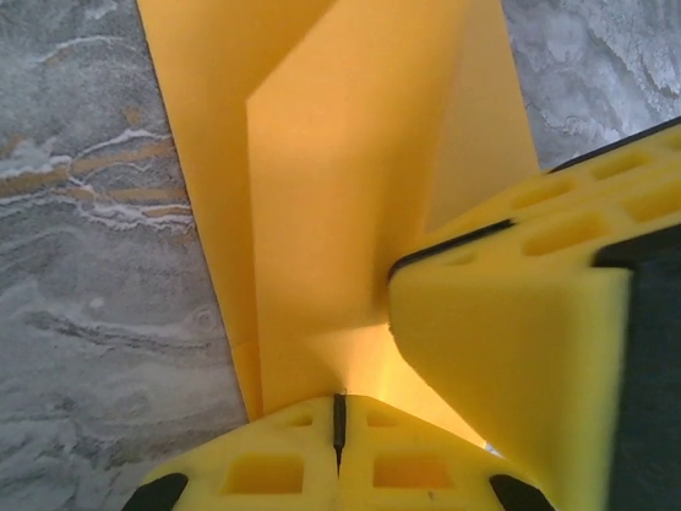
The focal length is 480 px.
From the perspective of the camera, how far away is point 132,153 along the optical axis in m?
0.072

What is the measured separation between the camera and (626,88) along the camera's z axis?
174 millimetres

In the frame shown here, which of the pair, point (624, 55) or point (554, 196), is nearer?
point (554, 196)

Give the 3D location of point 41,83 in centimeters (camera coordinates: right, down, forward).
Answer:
(-4.1, -2.4, 6.4)

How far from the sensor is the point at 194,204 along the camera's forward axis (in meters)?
0.078

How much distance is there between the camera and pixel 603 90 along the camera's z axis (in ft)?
0.533

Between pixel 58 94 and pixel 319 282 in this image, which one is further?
pixel 319 282

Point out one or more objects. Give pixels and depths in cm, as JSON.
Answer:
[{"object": "creased orange sheet", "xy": [325, 170], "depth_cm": 8.9}]

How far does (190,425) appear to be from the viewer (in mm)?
79

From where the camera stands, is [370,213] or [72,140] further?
[370,213]

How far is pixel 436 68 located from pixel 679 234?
0.245 ft

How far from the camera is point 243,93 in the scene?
8.2 centimetres

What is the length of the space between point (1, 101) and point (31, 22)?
1.2 centimetres

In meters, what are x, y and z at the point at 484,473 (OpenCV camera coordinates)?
(0.019, 0.029, 0.064)

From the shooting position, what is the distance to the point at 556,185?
0.082m

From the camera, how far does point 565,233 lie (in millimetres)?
66

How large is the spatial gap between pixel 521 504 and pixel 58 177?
0.242 feet
